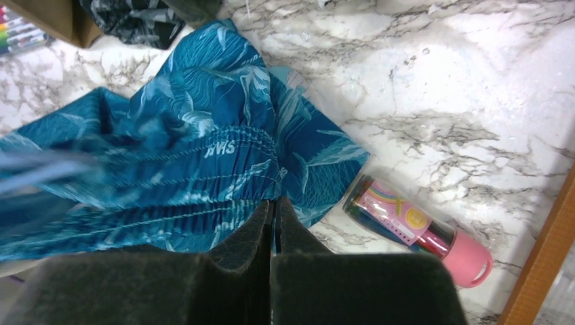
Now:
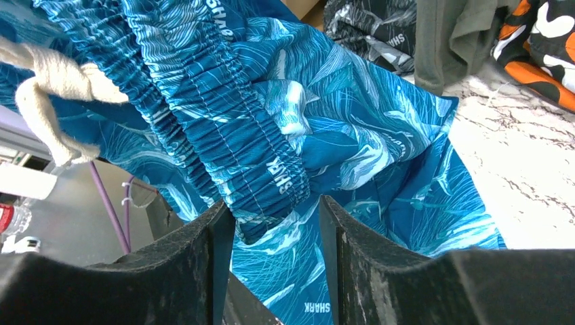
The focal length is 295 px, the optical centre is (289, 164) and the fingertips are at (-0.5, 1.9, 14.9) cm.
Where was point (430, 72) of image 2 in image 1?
[188, 14]
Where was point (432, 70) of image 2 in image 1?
[188, 12]
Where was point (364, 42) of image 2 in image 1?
[134, 18]
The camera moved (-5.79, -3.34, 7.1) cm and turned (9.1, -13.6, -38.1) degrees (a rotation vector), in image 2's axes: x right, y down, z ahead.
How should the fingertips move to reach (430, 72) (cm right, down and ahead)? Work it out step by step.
In image 1: (188, 14)
Lens distortion: small
Without the rotation = (188, 14) rotated by (-9.1, 13.6, 38.1) degrees = (350, 62)
Parallax in x = 350 − 430 = -80 px
Pixels from centre = 350 − 289 = 61 px
Depth = (focal length × move right − pixels from centre × move ahead) ÷ parallax = (295 × (-5.79) − 61 × 7.1) ÷ (-80) = (-1708.05 − 433.1) ÷ (-80) = -2141.15 ÷ (-80) = 26.8 cm
Right of the camera ≈ 13.0 cm
Down from the camera ≈ -8.5 cm
Offset = (right, down, depth) − fingertips = (13.0, -8.5, 26.8) − (-0.5, 1.9, 14.9) = (13.5, -10.4, 11.9) cm
Would closing now pinch that exact spot? no
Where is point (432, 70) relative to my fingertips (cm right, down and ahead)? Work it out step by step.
In image 1: (188, 12)
Lens distortion: small
Without the rotation = (188, 12) rotated by (-9.1, 13.6, 38.1) degrees = (351, 61)
Parallax in x = 351 − 432 = -81 px
Pixels from centre = 351 − 289 = 62 px
Depth = (focal length × move right − pixels from centre × move ahead) ÷ parallax = (295 × (-5.79) − 62 × 7.1) ÷ (-81) = (-1708.05 − 440.2) ÷ (-81) = -2148.25 ÷ (-81) = 26.5 cm
Right of the camera ≈ 13.0 cm
Down from the camera ≈ -8.6 cm
Offset = (right, down, depth) − fingertips = (13.0, -8.6, 26.5) − (-0.5, 1.9, 14.9) = (13.5, -10.5, 11.6) cm
Would closing now pinch that exact spot? no
